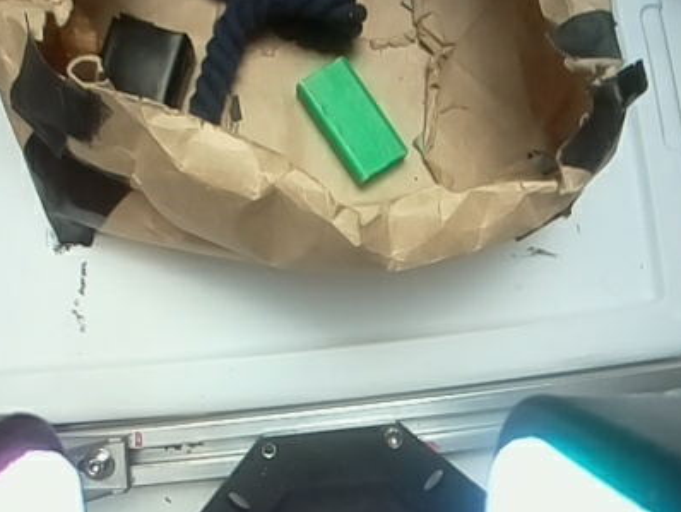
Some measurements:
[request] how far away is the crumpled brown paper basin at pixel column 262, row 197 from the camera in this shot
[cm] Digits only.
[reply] 17.8
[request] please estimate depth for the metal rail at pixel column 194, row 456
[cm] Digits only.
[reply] 28.2
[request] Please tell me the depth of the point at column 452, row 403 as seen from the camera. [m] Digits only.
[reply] 0.296
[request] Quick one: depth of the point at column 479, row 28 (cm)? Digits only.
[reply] 30.7
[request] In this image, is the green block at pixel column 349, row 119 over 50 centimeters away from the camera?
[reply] no
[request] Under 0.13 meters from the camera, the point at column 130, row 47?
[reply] no
